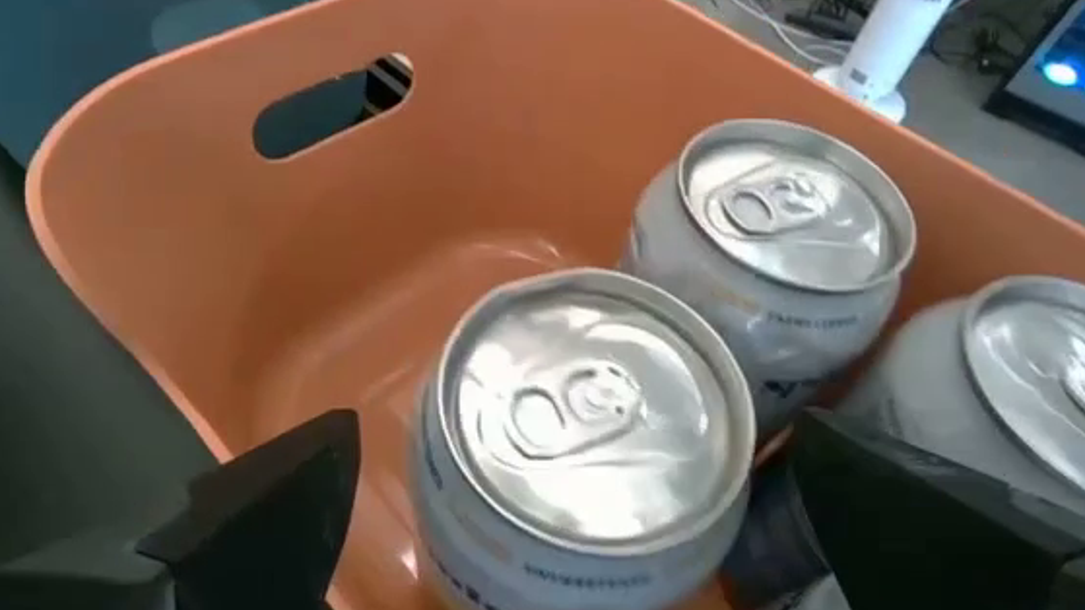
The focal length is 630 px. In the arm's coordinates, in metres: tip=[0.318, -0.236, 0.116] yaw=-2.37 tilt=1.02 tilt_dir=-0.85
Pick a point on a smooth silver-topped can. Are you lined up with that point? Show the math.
Smooth silver-topped can: at (585, 436)
Going straight down, the gripper lands at: (576, 438)
Gap right in the picture ≈ -0.001 m
Gap up in the picture ≈ -0.004 m
Picture right, in the arm's axes = (cos(yaw), sin(yaw)) = (cos(-2.37), sin(-2.37)) = (-0.717, -0.697)
Picture up, in the arm's axes = (-sin(yaw), cos(yaw)) = (0.697, -0.717)
Move = gap right × picture right + gap up × picture up = -0.001 × (-0.717, -0.697) + (-0.004) × (0.697, -0.717) = (-0.002, 0.004) m
New position = tip + move = (0.318, -0.236) + (-0.002, 0.004) = (0.316, -0.232) m
Distance to move = √((-0.002)² + 0.004²) = 0.004 m
Lined up (within 0.02 m)? 0.004 < 0.02, so yes
